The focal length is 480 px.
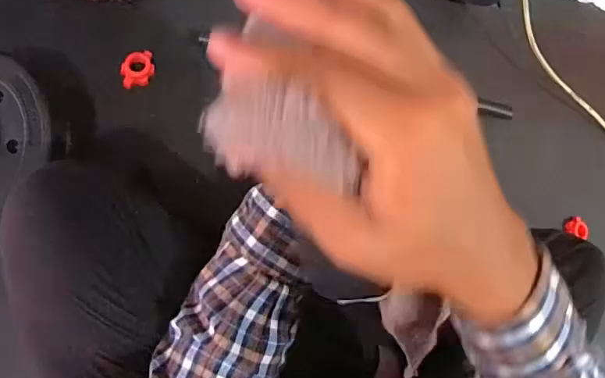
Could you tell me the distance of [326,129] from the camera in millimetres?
165

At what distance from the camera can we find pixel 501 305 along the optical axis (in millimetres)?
196

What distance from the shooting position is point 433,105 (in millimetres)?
166

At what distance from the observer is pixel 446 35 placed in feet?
2.776

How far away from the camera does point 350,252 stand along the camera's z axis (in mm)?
183

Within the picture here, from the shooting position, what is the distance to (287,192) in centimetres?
17.5
